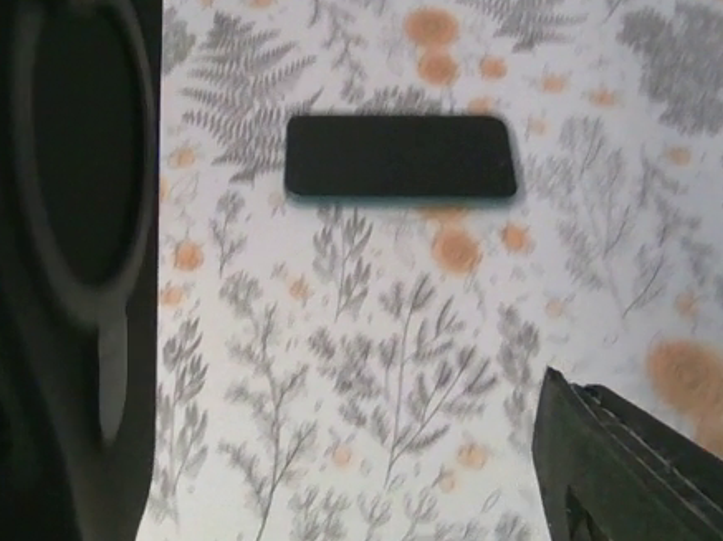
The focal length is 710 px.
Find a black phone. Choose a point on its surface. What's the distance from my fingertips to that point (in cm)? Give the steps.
Where the fingertips would meet: at (310, 432), depth ≈ 9.5 cm
Black phone: at (417, 157), depth ≈ 46.0 cm
Forward = object depth − fingertip depth = 46.0 − 9.5 = 36.5 cm
Right of the fingertips ≈ 7.7 cm
Down from the fingertips ≈ -4.8 cm
Straight-line distance = √(forward² + right² + down²) = √(36.5² + 7.7² + (-4.8)²) = 37.6 cm
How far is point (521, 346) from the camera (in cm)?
39.9
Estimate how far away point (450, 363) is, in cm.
39.4
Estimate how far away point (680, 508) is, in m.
0.067
